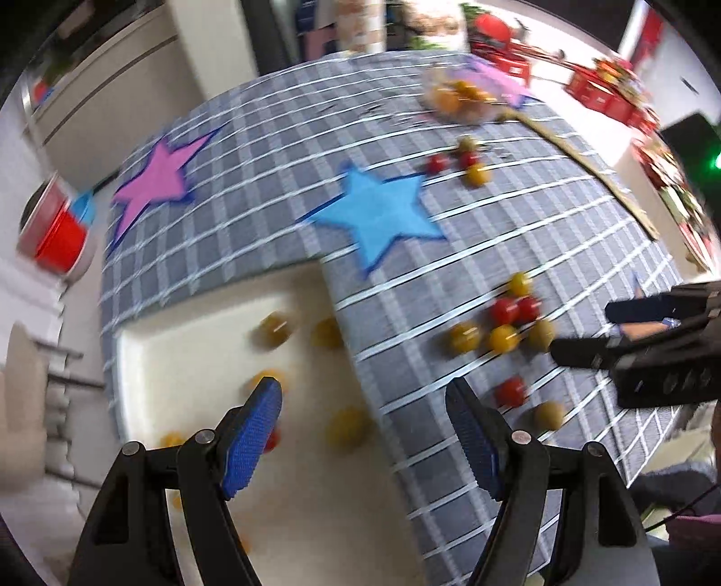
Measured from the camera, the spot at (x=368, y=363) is 20 cm away.
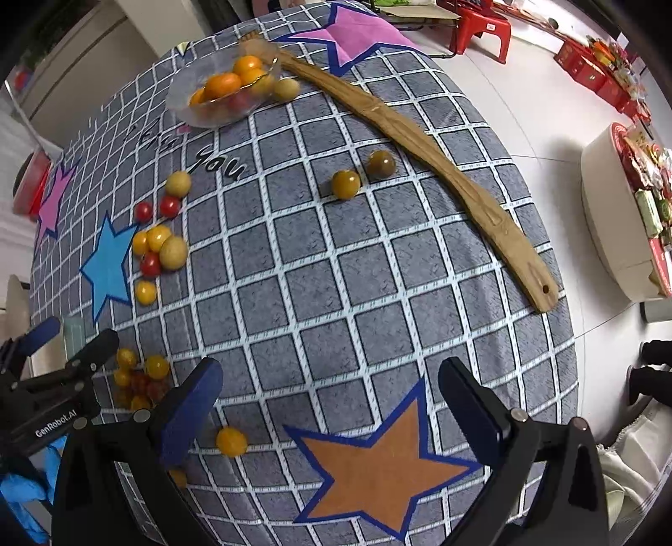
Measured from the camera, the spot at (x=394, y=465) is 16 cm away.
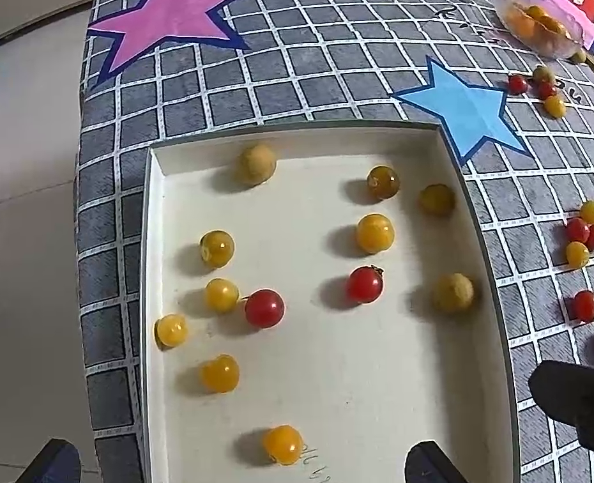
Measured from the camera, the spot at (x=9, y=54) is 128 cm away.
